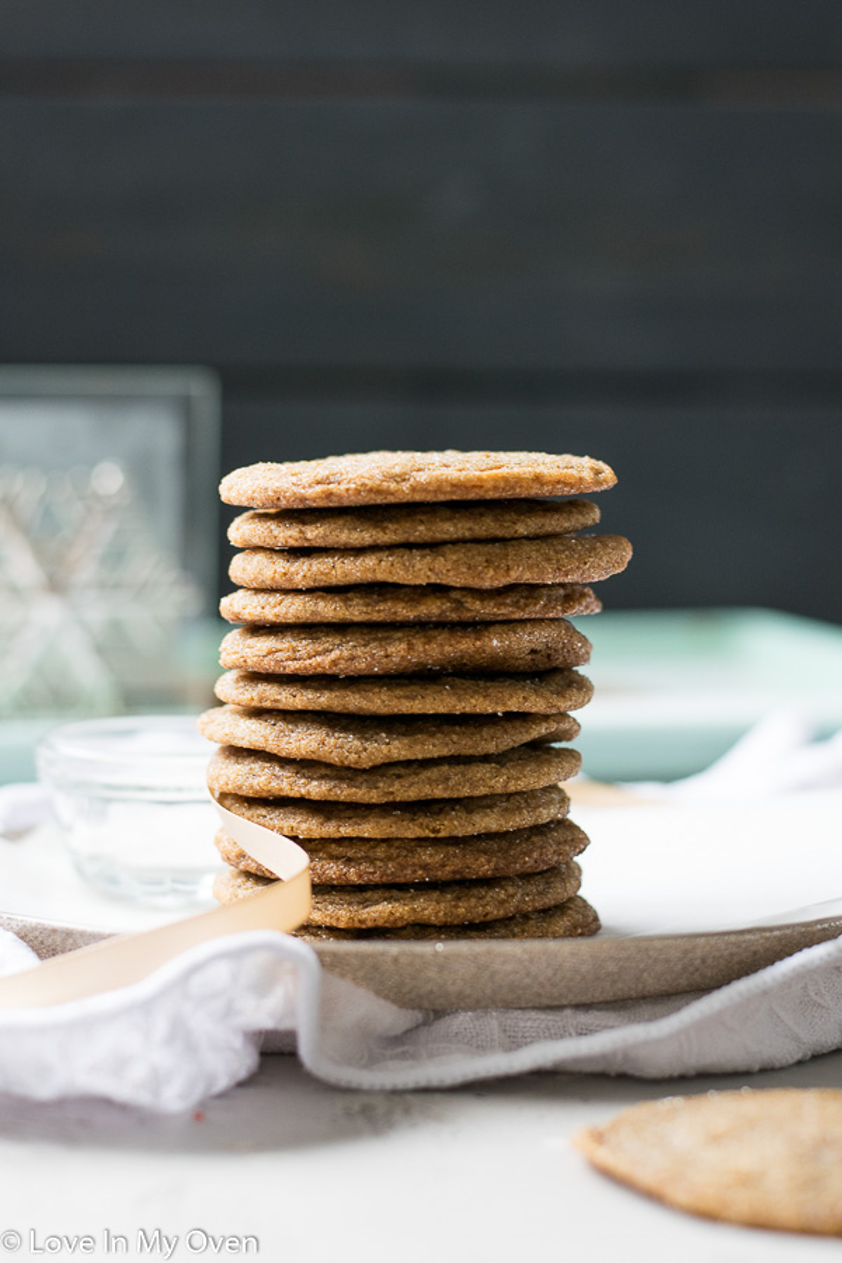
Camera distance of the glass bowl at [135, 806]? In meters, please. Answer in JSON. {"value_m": 0.477}
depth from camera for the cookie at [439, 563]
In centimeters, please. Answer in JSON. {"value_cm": 40.0}
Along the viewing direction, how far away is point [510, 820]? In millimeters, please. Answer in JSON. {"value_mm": 414}
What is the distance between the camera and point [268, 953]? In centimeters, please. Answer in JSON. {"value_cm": 36.4}
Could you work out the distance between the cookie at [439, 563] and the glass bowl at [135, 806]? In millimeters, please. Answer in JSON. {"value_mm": 114}
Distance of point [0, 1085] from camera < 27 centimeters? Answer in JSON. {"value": false}
